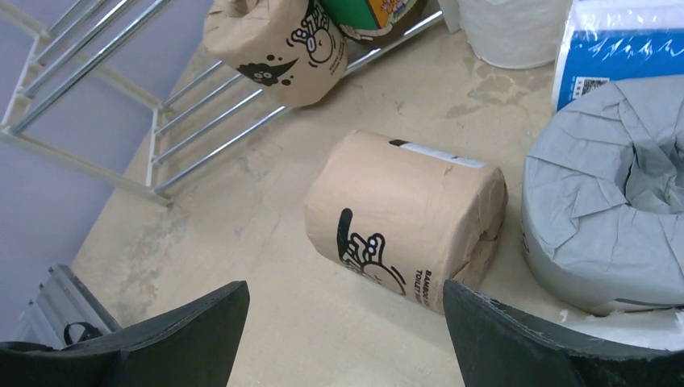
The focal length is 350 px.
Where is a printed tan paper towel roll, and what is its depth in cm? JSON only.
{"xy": [406, 201], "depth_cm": 21.3}
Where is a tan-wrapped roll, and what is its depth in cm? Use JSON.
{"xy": [274, 38], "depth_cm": 31.4}
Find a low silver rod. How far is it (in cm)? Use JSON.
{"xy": [18, 128], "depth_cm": 35.0}
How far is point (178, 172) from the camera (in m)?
0.526
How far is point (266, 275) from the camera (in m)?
0.371
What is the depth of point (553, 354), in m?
0.068
